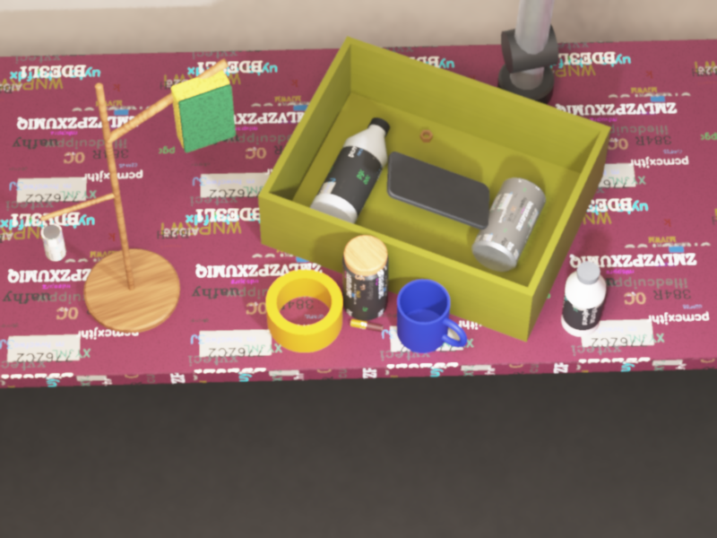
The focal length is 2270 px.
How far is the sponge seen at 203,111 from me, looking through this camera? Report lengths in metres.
About 2.82 m.
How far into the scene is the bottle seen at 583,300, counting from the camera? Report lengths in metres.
Its depth is about 3.04 m.
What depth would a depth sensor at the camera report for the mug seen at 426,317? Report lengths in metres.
Depth: 3.12 m.
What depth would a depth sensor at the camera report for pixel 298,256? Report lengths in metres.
It's about 3.18 m away.
